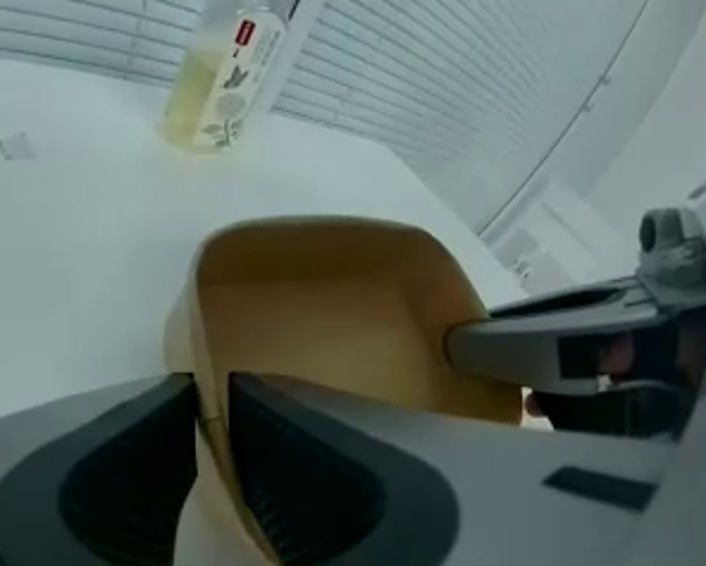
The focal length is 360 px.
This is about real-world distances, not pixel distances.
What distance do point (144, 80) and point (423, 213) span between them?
36.8cm

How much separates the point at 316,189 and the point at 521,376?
0.761 ft

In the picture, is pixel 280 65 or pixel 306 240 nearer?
pixel 306 240

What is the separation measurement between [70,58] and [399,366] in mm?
384

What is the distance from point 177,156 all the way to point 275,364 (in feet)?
0.59

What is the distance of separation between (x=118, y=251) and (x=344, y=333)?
0.412 ft

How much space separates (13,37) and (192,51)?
193 mm

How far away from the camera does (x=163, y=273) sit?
171 millimetres

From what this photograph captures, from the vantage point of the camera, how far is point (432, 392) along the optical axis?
218 millimetres

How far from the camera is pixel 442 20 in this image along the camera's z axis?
48.5 centimetres

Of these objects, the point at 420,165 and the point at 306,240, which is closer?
the point at 306,240

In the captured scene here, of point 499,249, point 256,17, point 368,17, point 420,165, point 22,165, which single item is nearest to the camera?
point 22,165

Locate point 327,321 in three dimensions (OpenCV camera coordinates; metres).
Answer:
(-0.012, 0.019, 0.189)

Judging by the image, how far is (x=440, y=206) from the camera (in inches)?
20.79

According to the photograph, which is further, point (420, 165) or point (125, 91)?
point (420, 165)

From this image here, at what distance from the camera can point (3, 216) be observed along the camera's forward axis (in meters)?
0.12

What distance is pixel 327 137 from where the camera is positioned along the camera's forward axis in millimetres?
470

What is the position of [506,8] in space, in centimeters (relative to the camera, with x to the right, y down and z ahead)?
(30.9, -44.6, 54.7)

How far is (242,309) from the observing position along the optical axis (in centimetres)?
15.7

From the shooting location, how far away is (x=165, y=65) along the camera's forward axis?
0.970 ft

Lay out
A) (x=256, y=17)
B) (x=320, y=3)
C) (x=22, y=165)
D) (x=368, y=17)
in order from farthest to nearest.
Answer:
(x=368, y=17), (x=320, y=3), (x=256, y=17), (x=22, y=165)

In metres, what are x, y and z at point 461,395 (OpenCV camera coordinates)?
(0.062, 0.063, 0.217)

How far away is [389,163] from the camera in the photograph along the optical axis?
539 mm
